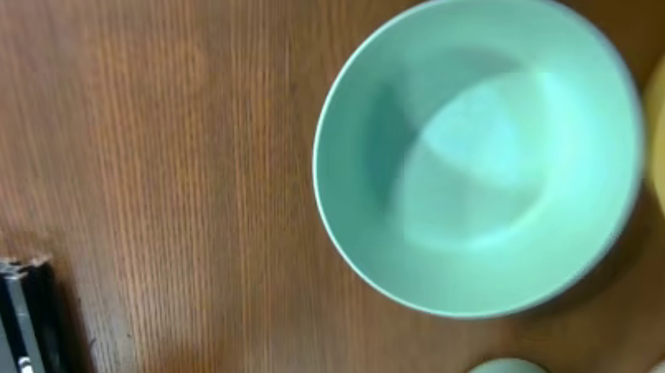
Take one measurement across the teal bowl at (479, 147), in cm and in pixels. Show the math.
Physical span ≈ 12.0 cm
Edge pixels: (314, 154), (641, 154)
Span in the image = 641 - 314 = 327 px
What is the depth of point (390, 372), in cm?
28.5
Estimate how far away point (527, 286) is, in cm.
22.5
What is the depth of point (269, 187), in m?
0.245
